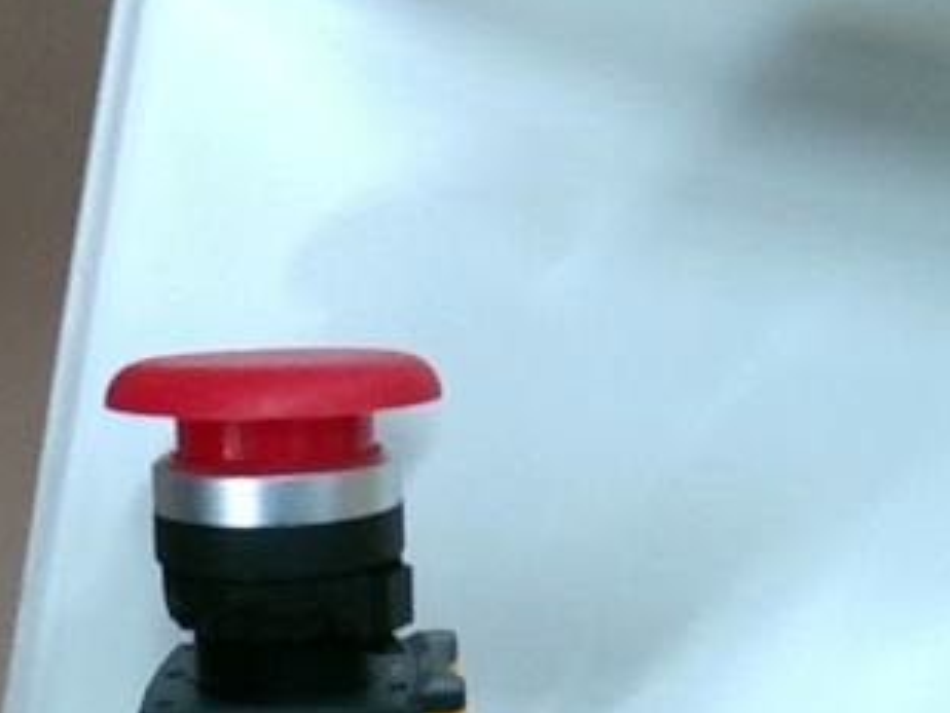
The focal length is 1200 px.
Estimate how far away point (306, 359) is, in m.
0.15
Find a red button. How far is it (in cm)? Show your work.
Position in the image: (276, 412)
Endpoints: (272, 350), (272, 473)
Apparent size = 473 - 350 = 123 px
Physical size ≈ 1.5 cm
Distance = focal length × physical size / apparent size = 1200 × 1.5 / 123 = 14.6 cm
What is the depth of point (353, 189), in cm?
24.5
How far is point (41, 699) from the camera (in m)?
0.26
